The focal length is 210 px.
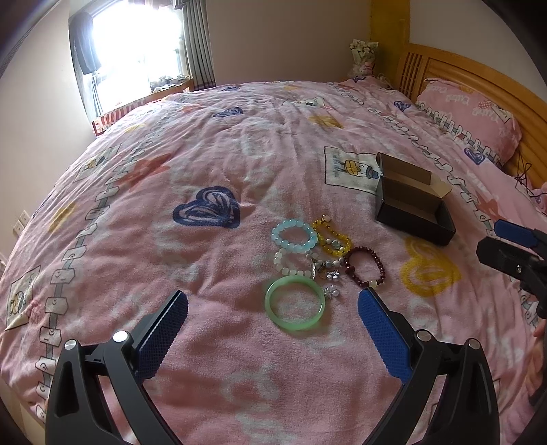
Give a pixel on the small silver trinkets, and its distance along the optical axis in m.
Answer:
(333, 276), 0.269 m

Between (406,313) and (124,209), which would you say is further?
(124,209)

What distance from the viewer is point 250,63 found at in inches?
55.28

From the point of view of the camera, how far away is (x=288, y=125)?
0.587 meters

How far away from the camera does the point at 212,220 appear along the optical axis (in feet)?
1.097

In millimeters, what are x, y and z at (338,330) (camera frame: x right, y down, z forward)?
(78, 111, 219)

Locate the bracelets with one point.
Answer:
(321, 264)

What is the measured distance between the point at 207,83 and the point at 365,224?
2.482 metres

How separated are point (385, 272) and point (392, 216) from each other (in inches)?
3.78

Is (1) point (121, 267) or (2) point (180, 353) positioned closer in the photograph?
(2) point (180, 353)

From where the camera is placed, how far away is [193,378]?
0.180 m

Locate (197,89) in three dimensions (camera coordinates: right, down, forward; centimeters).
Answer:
(-86.4, -168.9, 189.4)

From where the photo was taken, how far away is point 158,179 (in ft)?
1.367

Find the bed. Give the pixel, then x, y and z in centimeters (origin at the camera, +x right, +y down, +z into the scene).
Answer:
[171,164], at (-24.6, -17.3, 45.3)

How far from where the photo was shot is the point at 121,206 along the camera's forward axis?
0.366 metres

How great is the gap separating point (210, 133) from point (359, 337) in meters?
0.642

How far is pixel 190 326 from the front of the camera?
0.221 meters

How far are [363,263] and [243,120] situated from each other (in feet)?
1.998

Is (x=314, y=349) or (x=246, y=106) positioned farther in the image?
(x=246, y=106)

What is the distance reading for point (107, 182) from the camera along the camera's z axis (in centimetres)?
43.7
